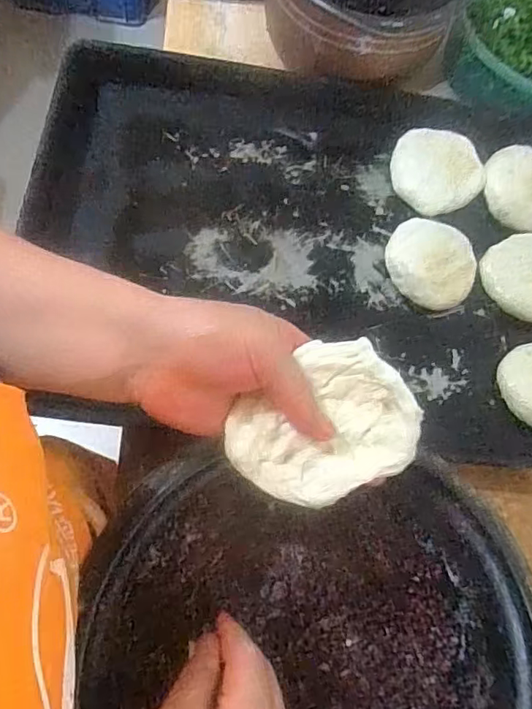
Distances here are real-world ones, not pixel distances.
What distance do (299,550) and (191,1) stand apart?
66.3 cm

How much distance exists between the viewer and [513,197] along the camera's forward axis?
0.597 meters

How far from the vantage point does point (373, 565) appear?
434 millimetres

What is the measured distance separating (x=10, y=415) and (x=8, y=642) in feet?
0.285

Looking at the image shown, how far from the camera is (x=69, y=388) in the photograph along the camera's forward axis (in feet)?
0.934

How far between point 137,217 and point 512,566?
0.445 m

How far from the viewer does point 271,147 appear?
599 millimetres

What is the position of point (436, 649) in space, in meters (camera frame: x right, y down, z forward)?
(0.131, 0.226, 0.415)

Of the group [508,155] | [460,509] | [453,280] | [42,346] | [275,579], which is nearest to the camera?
[42,346]

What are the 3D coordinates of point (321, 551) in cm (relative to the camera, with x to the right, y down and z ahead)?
(4.4, 15.8, 43.4)

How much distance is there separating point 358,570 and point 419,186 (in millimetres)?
401

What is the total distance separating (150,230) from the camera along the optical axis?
54.5 cm

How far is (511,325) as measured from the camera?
0.563m

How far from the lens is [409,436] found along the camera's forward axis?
0.302 m

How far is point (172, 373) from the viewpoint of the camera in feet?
0.900

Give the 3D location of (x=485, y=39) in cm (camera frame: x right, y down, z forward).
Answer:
(24.5, -35.2, 60.5)

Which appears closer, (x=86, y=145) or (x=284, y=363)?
(x=284, y=363)

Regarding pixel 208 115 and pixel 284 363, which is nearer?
pixel 284 363

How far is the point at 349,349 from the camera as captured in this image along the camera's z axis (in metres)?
0.307

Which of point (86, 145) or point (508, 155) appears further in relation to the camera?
point (508, 155)

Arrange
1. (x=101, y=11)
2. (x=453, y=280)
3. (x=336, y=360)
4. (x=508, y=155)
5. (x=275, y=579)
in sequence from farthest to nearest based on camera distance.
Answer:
(x=101, y=11) > (x=508, y=155) > (x=453, y=280) > (x=275, y=579) > (x=336, y=360)

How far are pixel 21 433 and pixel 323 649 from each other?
301mm

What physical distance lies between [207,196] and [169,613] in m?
0.399
